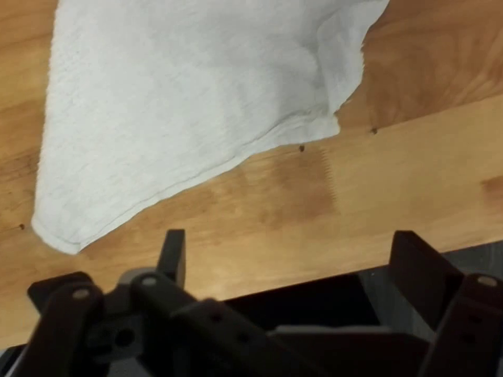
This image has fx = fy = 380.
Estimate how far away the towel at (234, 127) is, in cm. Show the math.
True size: about 26.3 cm
Edges: (44, 127), (338, 127)
Size in pixels = 338 - 44 = 294 px
Distance from the camera = focal length * true size / size in pixels = 380 * 26.3 / 294 = 34.0 cm
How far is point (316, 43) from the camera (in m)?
0.31
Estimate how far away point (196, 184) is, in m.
0.37
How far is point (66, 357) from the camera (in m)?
0.08
